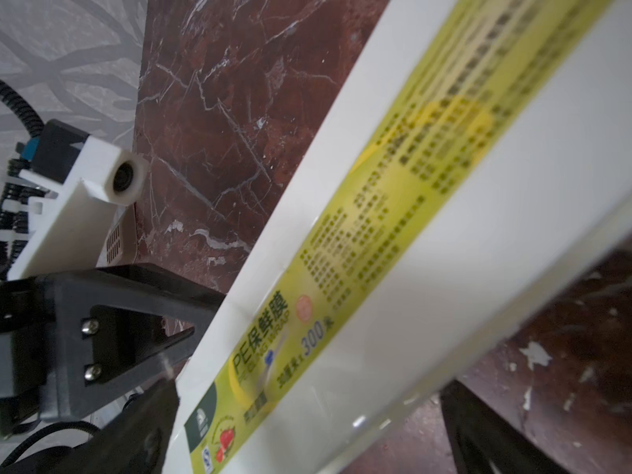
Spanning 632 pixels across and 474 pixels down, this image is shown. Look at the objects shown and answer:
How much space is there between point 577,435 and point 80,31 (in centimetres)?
75.1

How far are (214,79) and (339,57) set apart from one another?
184mm

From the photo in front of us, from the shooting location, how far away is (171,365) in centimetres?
13.7

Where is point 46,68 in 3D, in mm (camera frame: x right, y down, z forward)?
(-453, -265, 429)

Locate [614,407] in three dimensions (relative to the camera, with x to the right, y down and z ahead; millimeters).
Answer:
(116, 62, 108)

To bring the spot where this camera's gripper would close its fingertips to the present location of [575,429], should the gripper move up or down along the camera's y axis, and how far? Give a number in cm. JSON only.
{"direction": "down", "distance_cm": 2.3}

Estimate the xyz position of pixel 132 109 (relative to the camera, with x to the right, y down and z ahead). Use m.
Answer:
(-0.375, -0.242, 0.527)

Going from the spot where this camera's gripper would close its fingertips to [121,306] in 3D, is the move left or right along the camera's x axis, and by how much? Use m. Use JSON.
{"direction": "left", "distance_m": 0.094}

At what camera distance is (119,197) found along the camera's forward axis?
0.506ft

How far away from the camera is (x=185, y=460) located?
0.423 feet

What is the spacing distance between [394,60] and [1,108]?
2.045ft

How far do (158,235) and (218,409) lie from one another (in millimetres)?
333

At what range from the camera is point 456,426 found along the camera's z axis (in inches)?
3.43

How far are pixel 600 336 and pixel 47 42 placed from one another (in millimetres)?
728

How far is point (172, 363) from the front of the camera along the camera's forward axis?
13.7 cm

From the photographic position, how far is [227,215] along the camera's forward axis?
27.8 cm

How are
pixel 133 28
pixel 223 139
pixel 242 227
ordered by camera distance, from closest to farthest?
pixel 242 227, pixel 223 139, pixel 133 28

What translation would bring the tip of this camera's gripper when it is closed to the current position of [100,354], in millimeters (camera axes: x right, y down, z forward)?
(-106, 4, 35)

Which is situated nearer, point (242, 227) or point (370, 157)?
point (370, 157)

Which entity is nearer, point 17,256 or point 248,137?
point 17,256

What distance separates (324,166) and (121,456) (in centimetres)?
9.4

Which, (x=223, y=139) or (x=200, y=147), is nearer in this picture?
(x=223, y=139)

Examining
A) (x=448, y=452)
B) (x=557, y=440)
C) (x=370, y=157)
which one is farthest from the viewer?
(x=448, y=452)

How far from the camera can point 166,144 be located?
0.39m

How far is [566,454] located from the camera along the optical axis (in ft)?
0.38

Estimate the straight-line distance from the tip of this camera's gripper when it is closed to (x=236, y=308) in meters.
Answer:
0.05

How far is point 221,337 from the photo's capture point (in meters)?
0.12
